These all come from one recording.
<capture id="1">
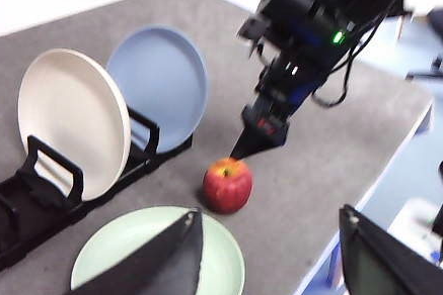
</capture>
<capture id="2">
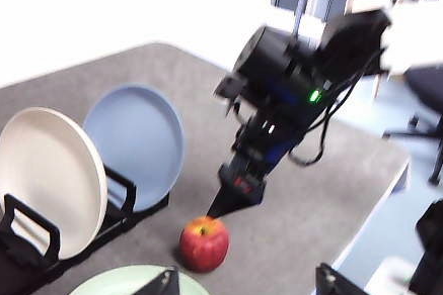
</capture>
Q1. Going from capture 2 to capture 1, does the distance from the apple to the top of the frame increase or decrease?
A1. decrease

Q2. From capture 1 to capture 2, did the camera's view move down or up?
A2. up

